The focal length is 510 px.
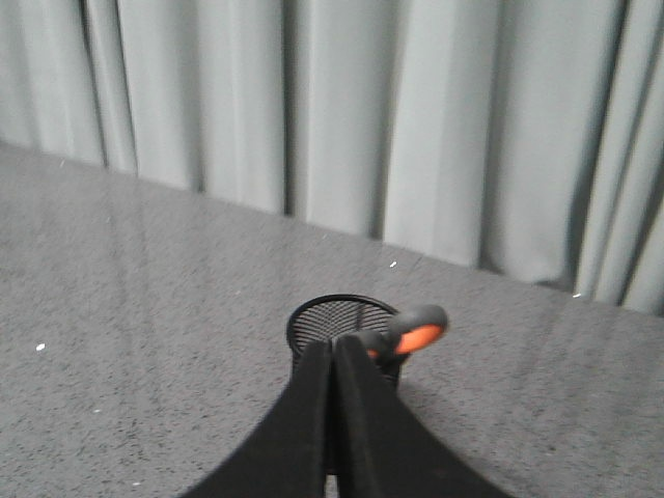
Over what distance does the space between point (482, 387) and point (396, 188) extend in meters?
0.280

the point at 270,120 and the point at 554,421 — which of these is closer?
the point at 554,421

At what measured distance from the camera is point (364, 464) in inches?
2.63

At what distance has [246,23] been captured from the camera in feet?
2.019

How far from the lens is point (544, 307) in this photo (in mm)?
558

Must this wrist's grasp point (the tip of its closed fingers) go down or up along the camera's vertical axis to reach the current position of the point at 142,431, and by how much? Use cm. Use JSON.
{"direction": "down", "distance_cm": 11.2}

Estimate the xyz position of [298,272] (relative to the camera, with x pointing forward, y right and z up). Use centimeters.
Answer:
(59.5, -4.4, -4.0)

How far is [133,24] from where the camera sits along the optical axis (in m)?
0.695

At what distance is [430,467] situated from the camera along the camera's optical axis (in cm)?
6.6

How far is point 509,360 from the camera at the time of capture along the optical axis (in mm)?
479

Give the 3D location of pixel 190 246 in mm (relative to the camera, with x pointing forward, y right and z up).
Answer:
(637, -182, -10)

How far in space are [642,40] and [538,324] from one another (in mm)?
291

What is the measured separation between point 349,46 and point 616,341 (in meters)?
0.427

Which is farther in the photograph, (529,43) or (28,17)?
(28,17)

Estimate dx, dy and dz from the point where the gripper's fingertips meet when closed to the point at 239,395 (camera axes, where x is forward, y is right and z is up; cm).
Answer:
(30.0, -8.0, -9.7)

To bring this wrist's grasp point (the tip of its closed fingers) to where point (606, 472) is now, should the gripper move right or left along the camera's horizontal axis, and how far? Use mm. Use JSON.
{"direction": "right", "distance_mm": 196}

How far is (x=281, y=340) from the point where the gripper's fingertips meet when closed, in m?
0.375

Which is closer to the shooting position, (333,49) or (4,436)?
(4,436)

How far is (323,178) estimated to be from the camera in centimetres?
67.3

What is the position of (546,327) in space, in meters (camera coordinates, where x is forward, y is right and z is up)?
(0.528, 0.217, -0.092)

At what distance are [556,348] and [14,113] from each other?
932mm

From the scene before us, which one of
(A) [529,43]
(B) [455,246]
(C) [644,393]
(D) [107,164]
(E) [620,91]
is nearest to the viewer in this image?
(C) [644,393]

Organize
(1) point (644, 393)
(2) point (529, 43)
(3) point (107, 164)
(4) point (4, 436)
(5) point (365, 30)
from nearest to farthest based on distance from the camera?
1. (4) point (4, 436)
2. (1) point (644, 393)
3. (2) point (529, 43)
4. (5) point (365, 30)
5. (3) point (107, 164)

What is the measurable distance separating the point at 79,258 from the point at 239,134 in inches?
10.00

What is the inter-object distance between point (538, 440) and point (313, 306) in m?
0.204

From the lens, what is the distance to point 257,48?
628mm

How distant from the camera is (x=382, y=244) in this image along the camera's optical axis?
66.7 centimetres
